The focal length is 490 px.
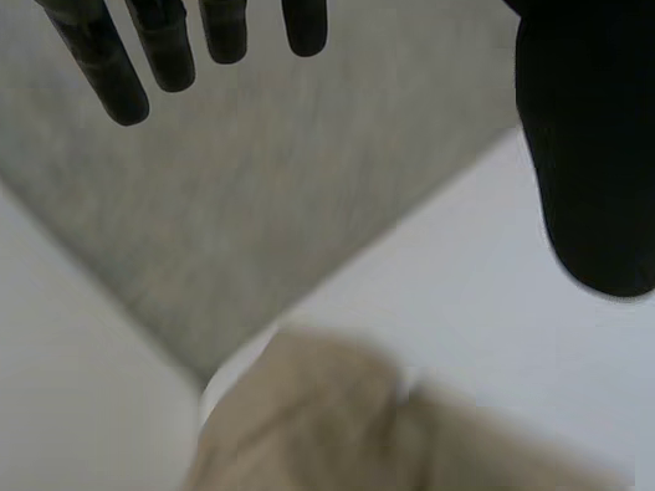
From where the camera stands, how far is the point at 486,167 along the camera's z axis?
0.617 m

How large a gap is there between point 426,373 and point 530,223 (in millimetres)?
177

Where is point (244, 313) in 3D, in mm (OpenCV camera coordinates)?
(-108, 88, 634)

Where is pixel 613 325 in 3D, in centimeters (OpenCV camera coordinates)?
(17.5, 4.9, 30.1)

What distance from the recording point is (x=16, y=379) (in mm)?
423

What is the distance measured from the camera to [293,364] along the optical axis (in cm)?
38.4

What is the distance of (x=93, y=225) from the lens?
0.566m

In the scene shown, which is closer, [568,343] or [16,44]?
[568,343]

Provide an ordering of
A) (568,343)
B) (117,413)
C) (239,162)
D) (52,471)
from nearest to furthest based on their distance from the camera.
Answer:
(568,343)
(52,471)
(117,413)
(239,162)

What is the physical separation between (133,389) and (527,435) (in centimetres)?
40.8

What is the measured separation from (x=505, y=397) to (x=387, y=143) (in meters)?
0.388

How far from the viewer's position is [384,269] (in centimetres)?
56.2

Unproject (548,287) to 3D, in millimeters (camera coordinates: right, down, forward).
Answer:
(163, 31, 363)

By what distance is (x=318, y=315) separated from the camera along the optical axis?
1.883 ft

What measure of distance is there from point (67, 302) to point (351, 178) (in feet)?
1.176

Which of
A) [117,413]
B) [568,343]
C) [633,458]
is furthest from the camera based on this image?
[117,413]

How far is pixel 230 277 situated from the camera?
24.35 inches

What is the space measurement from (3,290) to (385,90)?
47.5cm

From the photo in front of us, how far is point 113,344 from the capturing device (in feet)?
1.782

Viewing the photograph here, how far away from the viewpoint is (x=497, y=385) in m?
0.318

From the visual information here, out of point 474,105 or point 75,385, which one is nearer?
point 75,385

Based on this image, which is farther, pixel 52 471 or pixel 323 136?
pixel 323 136

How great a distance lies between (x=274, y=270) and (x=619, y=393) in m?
0.431
